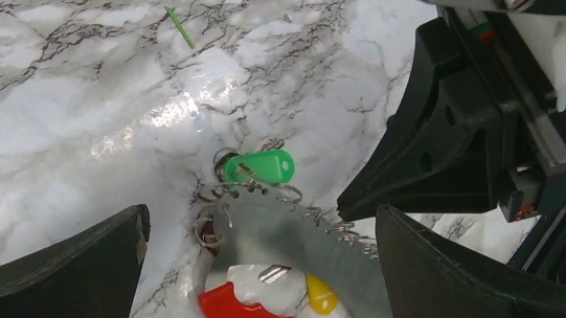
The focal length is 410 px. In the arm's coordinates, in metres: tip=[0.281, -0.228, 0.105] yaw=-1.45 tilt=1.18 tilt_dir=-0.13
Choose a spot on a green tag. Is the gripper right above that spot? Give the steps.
Green tag: at (271, 166)
Where the gripper would land: (184, 231)
Offset right in the picture: about 0.048 m
Offset up in the picture: about 0.039 m
Picture right, in the arm's axes = (cos(yaw), sin(yaw)) = (cos(-1.45), sin(-1.45)) = (0.121, -0.993)
Picture up, in the arm's axes = (-sin(yaw), cos(yaw)) = (0.993, 0.121)
Move = offset right * picture right + offset up * picture up = 0.048 * (0.121, -0.993) + 0.039 * (0.993, 0.121) = (0.045, -0.043) m
Target = tip + move = (0.281, -0.228) + (0.045, -0.043) = (0.326, -0.271) m
Distance to move = sqrt(0.045^2 + (-0.043)^2) = 0.062 m
Lined up (within 0.02 m)? 0.062 >= 0.02, so no
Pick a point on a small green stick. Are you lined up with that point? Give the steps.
Small green stick: at (172, 13)
Where the gripper would land: (184, 231)
Offset right in the picture: about -0.016 m
Offset up in the picture: about 0.127 m
Picture right, in the arm's axes = (cos(yaw), sin(yaw)) = (cos(-1.45), sin(-1.45)) = (0.121, -0.993)
Picture up, in the arm's axes = (-sin(yaw), cos(yaw)) = (0.993, 0.121)
Move = offset right * picture right + offset up * picture up = -0.016 * (0.121, -0.993) + 0.127 * (0.993, 0.121) = (0.124, 0.031) m
Target = tip + move = (0.281, -0.228) + (0.124, 0.031) = (0.405, -0.197) m
Distance to move = sqrt(0.124^2 + 0.031^2) = 0.128 m
Lined up (within 0.02 m)? 0.128 >= 0.02, so no
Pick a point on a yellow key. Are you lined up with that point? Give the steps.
Yellow key: at (322, 297)
Where the gripper would land: (184, 231)
Offset right in the picture: about 0.090 m
Offset up in the picture: about -0.038 m
Picture right, in the arm's axes = (cos(yaw), sin(yaw)) = (cos(-1.45), sin(-1.45)) = (0.121, -0.993)
Picture up, in the arm's axes = (-sin(yaw), cos(yaw)) = (0.993, 0.121)
Move = offset right * picture right + offset up * picture up = 0.090 * (0.121, -0.993) + (-0.038) * (0.993, 0.121) = (-0.027, -0.094) m
Target = tip + move = (0.281, -0.228) + (-0.027, -0.094) = (0.254, -0.322) m
Distance to move = sqrt((-0.027)^2 + (-0.094)^2) = 0.098 m
Lined up (within 0.02 m)? 0.098 >= 0.02, so no
